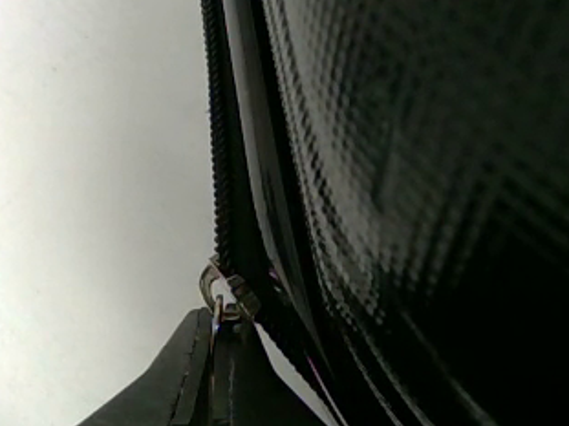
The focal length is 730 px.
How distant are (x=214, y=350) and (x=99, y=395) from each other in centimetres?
13.0

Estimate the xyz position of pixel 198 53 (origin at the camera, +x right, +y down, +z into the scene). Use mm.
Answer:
(-33, -61, 278)

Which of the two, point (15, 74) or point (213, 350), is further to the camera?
point (15, 74)

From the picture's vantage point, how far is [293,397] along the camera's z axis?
0.096 meters

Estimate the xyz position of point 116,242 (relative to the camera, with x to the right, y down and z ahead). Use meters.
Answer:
(-0.060, 0.010, 0.253)

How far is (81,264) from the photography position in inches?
9.91

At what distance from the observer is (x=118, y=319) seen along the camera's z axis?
0.795ft

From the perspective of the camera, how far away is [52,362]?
0.240 m

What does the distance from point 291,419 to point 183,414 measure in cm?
1.4

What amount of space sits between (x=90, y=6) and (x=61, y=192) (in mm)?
84

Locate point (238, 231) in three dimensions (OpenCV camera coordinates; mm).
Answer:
(-9, 4, 140)

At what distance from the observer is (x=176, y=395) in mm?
96

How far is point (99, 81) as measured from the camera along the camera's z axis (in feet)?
0.918

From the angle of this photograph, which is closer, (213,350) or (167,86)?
(213,350)

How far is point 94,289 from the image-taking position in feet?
0.812

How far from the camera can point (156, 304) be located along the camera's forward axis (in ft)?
0.796

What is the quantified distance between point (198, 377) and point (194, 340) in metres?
0.018

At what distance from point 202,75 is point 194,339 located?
16.8cm

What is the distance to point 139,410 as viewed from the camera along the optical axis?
0.091 m
